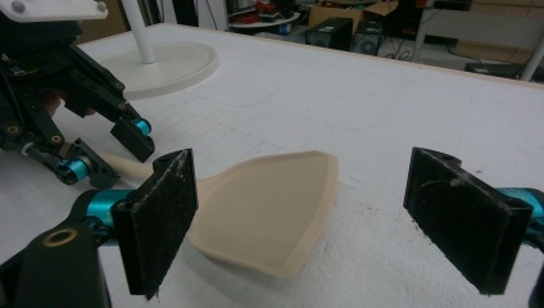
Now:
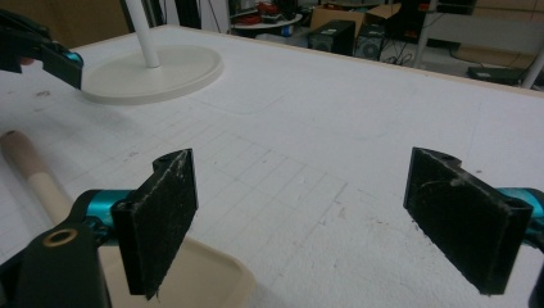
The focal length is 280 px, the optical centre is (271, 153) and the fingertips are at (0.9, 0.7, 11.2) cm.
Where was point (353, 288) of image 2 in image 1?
[342, 270]
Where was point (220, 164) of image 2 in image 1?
[213, 155]
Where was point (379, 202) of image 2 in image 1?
[369, 189]
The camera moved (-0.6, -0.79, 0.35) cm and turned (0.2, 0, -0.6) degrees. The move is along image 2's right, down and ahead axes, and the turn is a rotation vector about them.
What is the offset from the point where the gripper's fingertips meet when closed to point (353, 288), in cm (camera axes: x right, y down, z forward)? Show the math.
Same point in image 1: (342, 270)
Lens distortion: small
With the camera's turn undone = (342, 270) rotated by (-0.2, 0, 0.6) degrees = (341, 272)
Parallax in y = 272 − 288 = -16 px
Pixels from centre = 272 − 153 = 119 px
Depth = (focal length × move down − pixels from centre × move ahead) / parallax = (280 × (-0.79) − 119 × 0.35) / (-16) = (-221.2 − 41.65) / (-16) = -262.85 / (-16) = 16.4 cm
Right of the camera = (x − centre x) × depth / focal length = (353 − 271) × 16.4 / 280 = 4.8 cm
Down from the camera = (y − centre y) × depth / focal length = (288 − 153) × 16.4 / 280 = 7.9 cm
Offset = (right, down, depth) − fingertips = (4.8, 7.9, 16.4) − (0.9, 0.7, 11.2) = (3.9, 7.2, 5.2) cm
Would the fingertips close on that exact spot? no
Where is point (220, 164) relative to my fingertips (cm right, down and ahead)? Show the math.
Same point in image 1: (213, 155)
Lens distortion: small
With the camera's turn undone = (213, 155) rotated by (-0.2, 0, 0.6) degrees = (213, 155)
Parallax in y = 155 − 164 = -9 px, too small to triangulate
Depth by eye ≈ 24.9 cm
Right of the camera = (x − centre x) × depth / focal length = (220 − 271) × 24.9 / 280 = -4.5 cm
Down from the camera = (y − centre y) × depth / focal length = (164 − 153) × 24.9 / 280 = 1.0 cm
Offset = (right, down, depth) − fingertips = (-4.5, 1.0, 24.9) − (0.9, 0.7, 11.2) = (-5.4, 0.3, 13.7) cm
Would the fingertips close on that exact spot? no
